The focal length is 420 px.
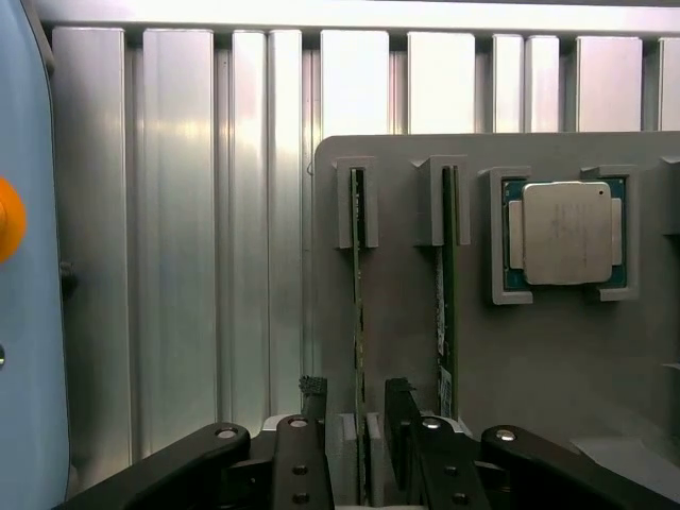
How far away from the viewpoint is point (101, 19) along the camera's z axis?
0.602 feet

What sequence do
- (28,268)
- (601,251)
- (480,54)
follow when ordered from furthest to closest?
(480,54)
(601,251)
(28,268)

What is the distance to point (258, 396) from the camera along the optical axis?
0.634ft

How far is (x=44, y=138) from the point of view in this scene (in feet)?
0.502

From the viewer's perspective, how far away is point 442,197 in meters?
0.165

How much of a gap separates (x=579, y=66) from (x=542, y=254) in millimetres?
95

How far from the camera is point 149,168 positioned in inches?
7.43

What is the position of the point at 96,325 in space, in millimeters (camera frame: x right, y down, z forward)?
(-110, 30, 188)

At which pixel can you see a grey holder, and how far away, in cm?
(532, 351), 18.9 cm

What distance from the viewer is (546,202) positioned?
173mm

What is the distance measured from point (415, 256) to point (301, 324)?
61 mm

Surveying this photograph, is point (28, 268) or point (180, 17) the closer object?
point (28, 268)

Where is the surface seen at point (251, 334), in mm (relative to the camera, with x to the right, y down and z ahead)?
(-40, 34, 193)

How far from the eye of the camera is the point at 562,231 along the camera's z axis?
17.4cm

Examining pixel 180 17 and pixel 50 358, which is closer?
pixel 50 358

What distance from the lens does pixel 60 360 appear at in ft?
0.521

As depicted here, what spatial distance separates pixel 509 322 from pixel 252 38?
17.3 centimetres

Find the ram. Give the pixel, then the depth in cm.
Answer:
[359, 309], 16.8 cm

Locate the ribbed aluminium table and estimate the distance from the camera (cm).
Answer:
(191,266), 19.0 cm

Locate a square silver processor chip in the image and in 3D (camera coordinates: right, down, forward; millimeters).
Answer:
(567,233), at (96, -11, 174)

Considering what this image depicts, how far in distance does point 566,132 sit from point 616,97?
34 millimetres
